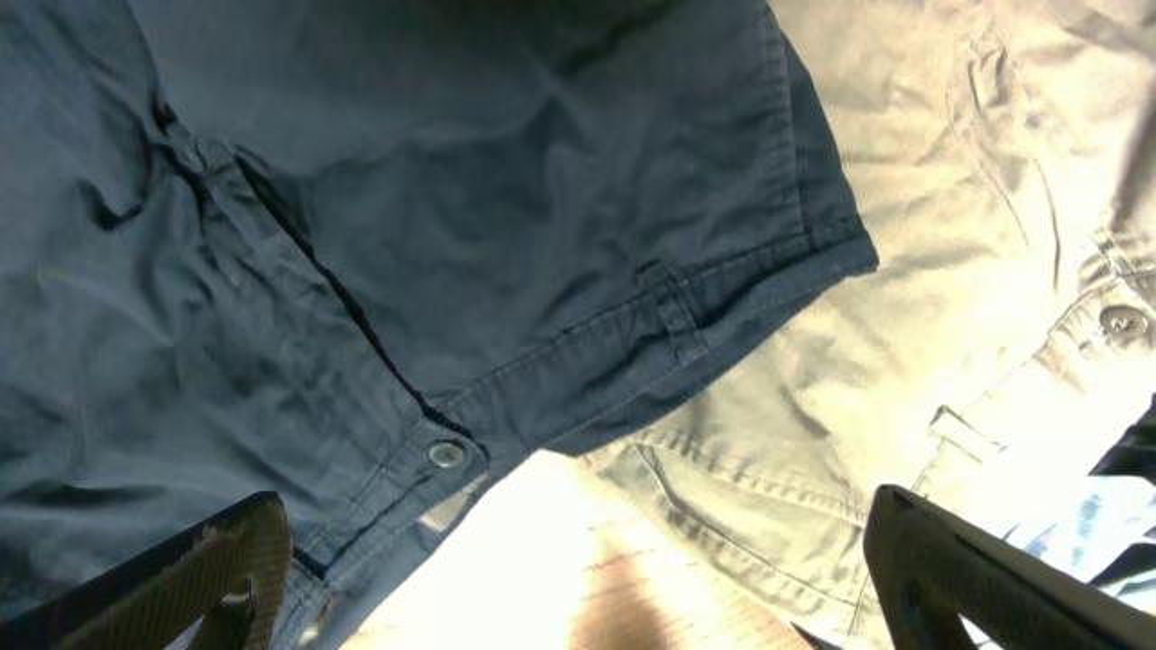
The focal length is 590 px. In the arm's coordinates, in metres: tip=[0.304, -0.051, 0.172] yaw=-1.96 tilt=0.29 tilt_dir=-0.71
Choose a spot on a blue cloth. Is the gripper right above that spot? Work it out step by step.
Blue cloth: at (403, 226)
Where the gripper would land: (542, 359)
Gap right in the picture ≈ -0.052 m
Gap up in the picture ≈ 0.051 m
Picture right, in the arm's axes = (cos(yaw), sin(yaw)) = (cos(-1.96), sin(-1.96)) = (-0.379, -0.925)
Picture up, in the arm's axes = (-sin(yaw), cos(yaw)) = (0.925, -0.379)
Move = gap right · picture right + gap up · picture up = -0.052 · (-0.379, -0.925) + 0.051 · (0.925, -0.379) = (0.067, 0.029) m
Goal = tip + move = (0.304, -0.051) + (0.067, 0.029) = (0.371, -0.022) m
Distance to move = √(0.067² + 0.029²) = 0.073 m
Lined up (within 0.02 m)? 0.073 ≥ 0.02, so no
